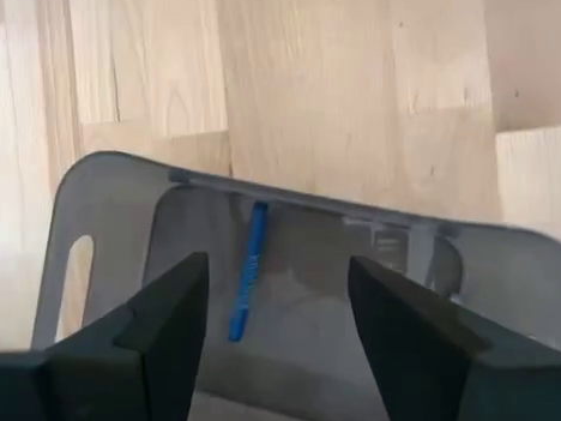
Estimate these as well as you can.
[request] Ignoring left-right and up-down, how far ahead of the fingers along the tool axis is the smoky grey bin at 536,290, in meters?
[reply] Approximately 0.024 meters.
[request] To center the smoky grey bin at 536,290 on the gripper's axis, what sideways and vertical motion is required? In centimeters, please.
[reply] Go 9.5 centimeters to the right and 2.2 centimeters down.
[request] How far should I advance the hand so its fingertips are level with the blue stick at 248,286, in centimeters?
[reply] 9.4 centimeters or so.
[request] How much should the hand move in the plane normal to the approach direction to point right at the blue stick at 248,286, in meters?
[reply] To center the blue stick at 248,286 on the tool axis, the gripper moves 0.009 meters to the left and 0.065 meters down.
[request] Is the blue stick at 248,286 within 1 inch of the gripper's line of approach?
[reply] No
